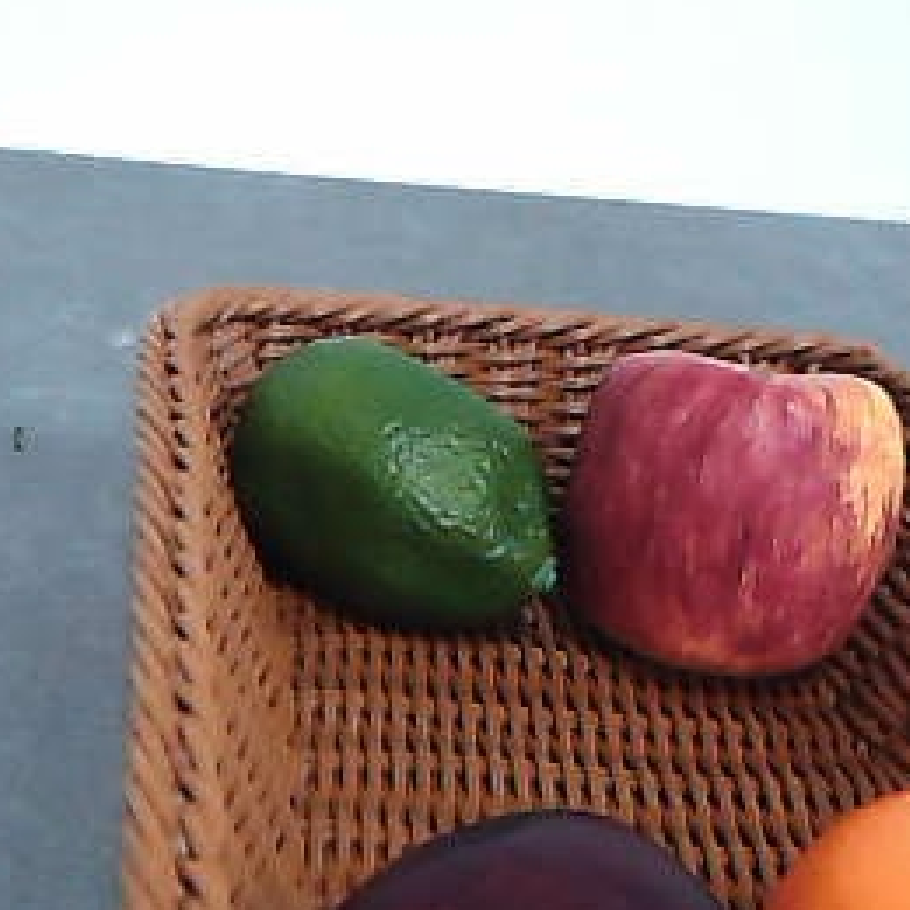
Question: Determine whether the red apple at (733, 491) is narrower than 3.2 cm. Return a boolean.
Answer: False

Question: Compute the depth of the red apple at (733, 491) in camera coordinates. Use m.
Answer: About 0.330 m from the camera.

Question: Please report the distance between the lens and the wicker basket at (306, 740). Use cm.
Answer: The wicker basket at (306, 740) sits about 33.3 cm away.

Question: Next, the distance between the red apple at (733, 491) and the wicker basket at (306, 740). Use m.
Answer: That's roughly 0.102 m.

